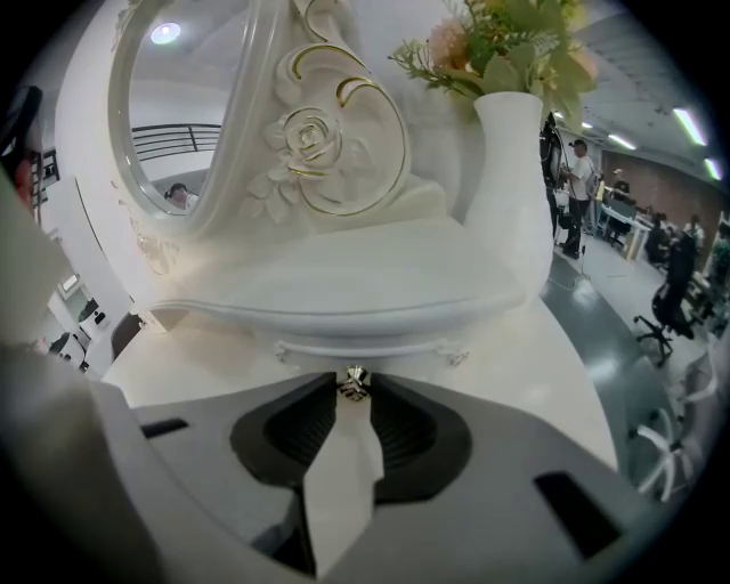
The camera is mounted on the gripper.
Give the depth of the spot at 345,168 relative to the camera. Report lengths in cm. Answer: 14.7
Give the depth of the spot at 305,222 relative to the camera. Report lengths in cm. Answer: 19.2
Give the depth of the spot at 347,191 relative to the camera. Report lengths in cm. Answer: 16.2
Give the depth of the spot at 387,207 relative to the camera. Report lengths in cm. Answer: 16.7
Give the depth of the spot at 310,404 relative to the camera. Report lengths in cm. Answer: 7.9
